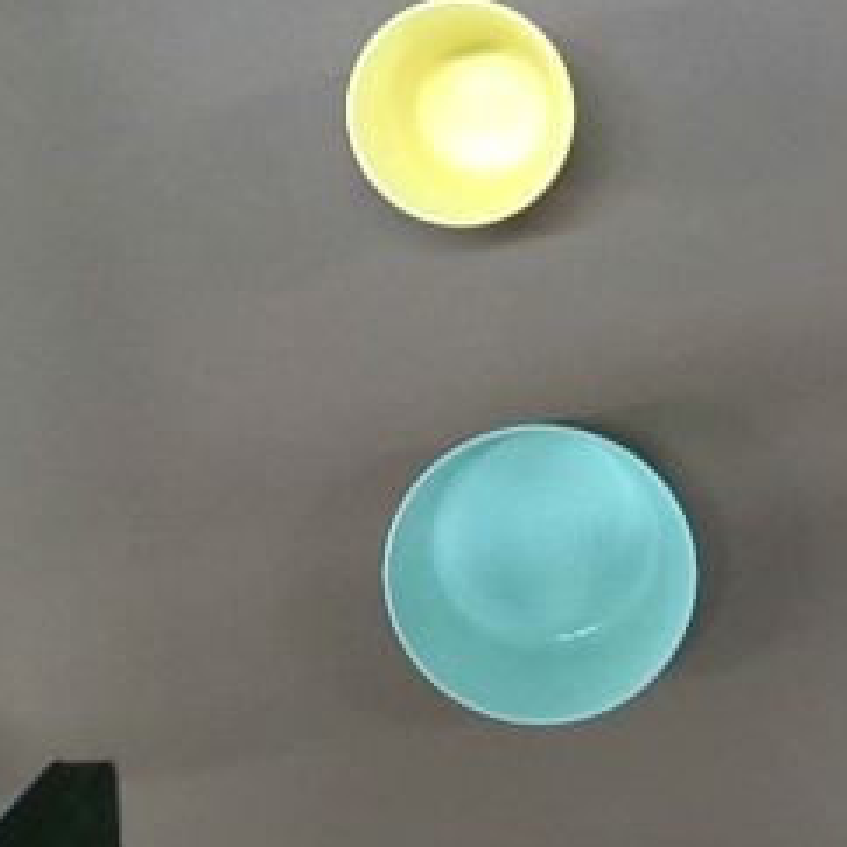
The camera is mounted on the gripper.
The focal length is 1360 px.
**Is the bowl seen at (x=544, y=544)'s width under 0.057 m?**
Nope.

